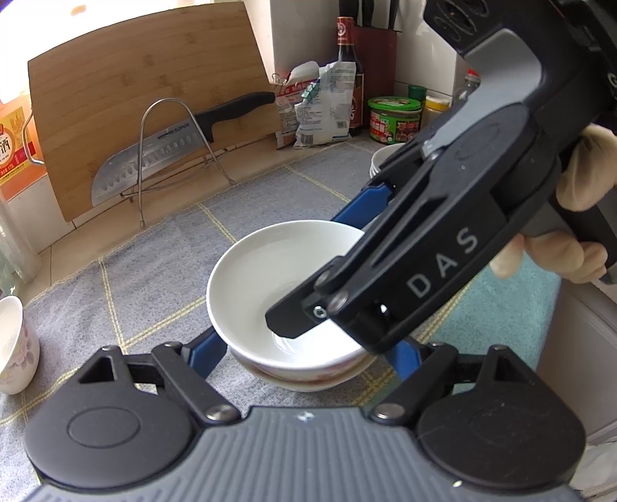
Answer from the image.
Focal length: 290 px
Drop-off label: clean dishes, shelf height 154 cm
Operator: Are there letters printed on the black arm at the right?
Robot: Yes, it says DAS
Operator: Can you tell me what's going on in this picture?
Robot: A black and blue gripper is at a white bowl on a gray cloth-covered kitchen counter, with a knife, a cutting board and some jars and packets behind it.
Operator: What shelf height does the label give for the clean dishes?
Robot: 154 cm
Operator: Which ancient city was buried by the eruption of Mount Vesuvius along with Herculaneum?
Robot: Pompeii
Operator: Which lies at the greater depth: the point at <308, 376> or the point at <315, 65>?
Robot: the point at <315, 65>
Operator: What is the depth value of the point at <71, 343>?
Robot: 8.1 inches
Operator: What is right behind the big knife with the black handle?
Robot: A wooden cutting board
